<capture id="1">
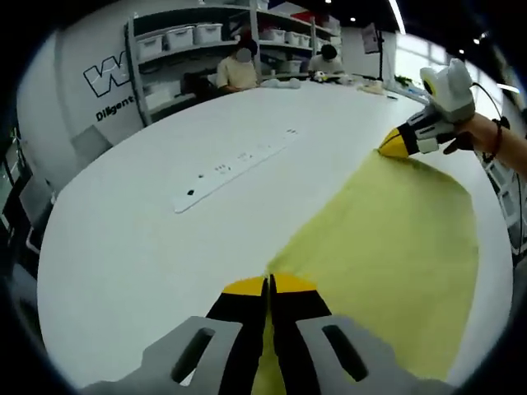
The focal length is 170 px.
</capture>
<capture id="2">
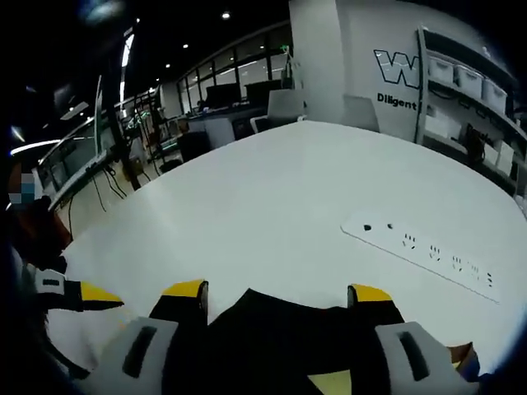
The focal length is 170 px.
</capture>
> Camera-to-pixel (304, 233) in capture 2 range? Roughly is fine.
It's roughly 20 cm from the lens.
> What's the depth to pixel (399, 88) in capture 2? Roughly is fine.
Close to 131 cm.
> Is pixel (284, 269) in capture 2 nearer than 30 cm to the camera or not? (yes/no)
Yes
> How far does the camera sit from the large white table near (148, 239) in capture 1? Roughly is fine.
I'd estimate 17 cm.
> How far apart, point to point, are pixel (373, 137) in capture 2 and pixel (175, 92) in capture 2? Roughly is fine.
I get 654 cm.
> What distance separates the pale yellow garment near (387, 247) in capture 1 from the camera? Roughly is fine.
12 cm from the camera.
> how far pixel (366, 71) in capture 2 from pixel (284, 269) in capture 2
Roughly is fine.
That's roughly 246 cm.
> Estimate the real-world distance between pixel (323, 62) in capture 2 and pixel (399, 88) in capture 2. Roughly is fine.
~99 cm
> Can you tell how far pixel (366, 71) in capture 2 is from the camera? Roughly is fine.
Around 144 cm.
